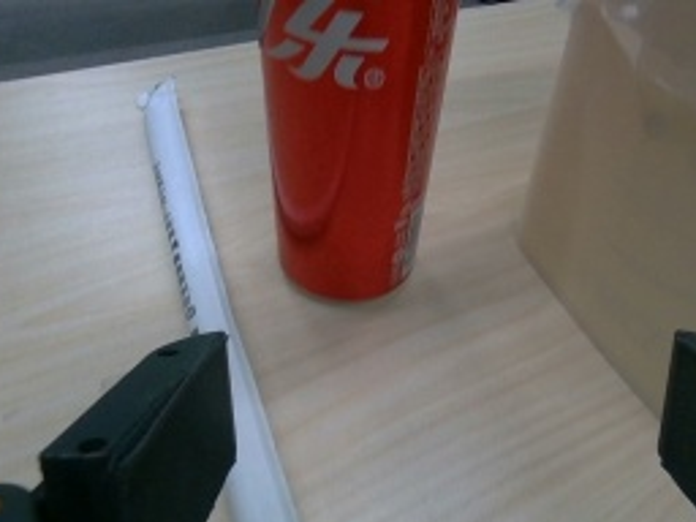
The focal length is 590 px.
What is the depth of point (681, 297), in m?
0.189
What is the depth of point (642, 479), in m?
0.202
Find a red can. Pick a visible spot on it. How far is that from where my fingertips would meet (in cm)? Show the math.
Where the fingertips would meet: at (455, 366), depth ≈ 11.4 cm
Red can: at (354, 53), depth ≈ 16.2 cm
Ahead = object depth - fingertip depth = 16.2 - 11.4 = 4.8 cm
Right of the fingertips ≈ -2.3 cm
Down from the fingertips ≈ -8.3 cm
Straight-line distance = √(ahead² + right² + down²) = √(4.8² + (-2.3)² + (-8.3)²) = 9.9 cm
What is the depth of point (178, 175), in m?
0.268
